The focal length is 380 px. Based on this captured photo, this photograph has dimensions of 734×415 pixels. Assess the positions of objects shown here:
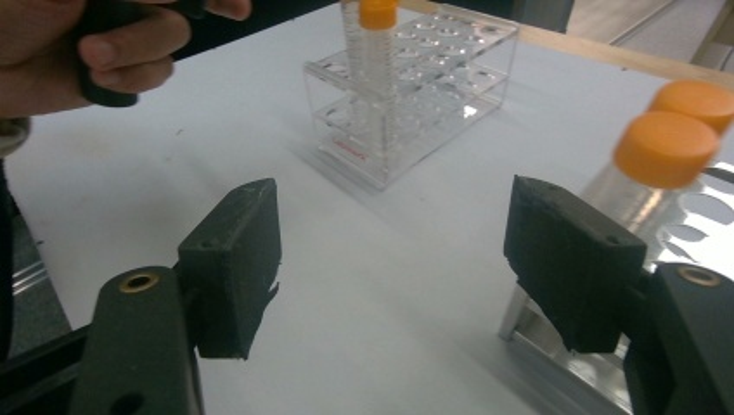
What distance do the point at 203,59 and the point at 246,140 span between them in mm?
192

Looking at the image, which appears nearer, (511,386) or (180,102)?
(511,386)

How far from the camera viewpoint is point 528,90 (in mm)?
358

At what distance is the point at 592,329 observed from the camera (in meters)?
0.08

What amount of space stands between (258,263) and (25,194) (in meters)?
0.32

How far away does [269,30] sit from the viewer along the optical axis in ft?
1.65

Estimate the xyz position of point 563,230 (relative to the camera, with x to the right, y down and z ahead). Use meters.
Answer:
(0.043, 0.005, 0.081)

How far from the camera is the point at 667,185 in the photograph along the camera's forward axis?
0.325 ft

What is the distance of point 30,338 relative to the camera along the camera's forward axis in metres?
0.99

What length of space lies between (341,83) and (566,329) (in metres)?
0.20

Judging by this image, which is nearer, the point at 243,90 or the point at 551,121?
the point at 551,121

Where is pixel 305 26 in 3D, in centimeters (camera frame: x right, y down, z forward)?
(-8.1, -24.7, 50.8)

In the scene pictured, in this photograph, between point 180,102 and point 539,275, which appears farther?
point 180,102

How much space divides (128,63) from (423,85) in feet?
0.54

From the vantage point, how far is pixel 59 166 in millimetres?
314

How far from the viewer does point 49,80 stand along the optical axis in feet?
0.63

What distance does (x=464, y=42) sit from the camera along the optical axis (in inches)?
11.10

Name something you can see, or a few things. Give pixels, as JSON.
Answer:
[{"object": "clear rack", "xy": [407, 104]}]
